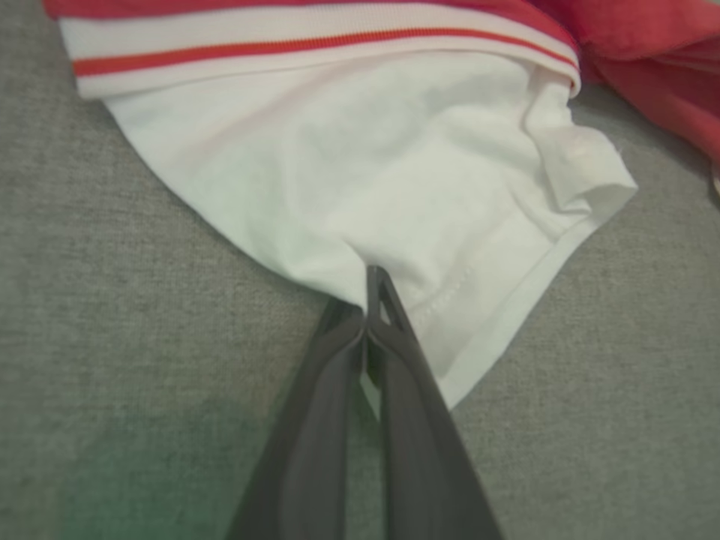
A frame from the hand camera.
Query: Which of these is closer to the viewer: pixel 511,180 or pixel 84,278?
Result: Of pixel 511,180 and pixel 84,278, nearest the camera position is pixel 84,278.
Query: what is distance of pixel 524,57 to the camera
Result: In this image, the depth of pixel 524,57 is roughly 12.2 cm.
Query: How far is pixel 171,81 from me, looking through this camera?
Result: The depth at pixel 171,81 is 8.9 cm.
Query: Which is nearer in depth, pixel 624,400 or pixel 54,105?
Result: Between pixel 624,400 and pixel 54,105, the lens is nearest to pixel 54,105.
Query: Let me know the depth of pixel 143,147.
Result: Seen from the camera, pixel 143,147 lies at a depth of 8.6 cm.
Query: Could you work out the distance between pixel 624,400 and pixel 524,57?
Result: The actual distance between pixel 624,400 and pixel 524,57 is close to 11.8 cm.
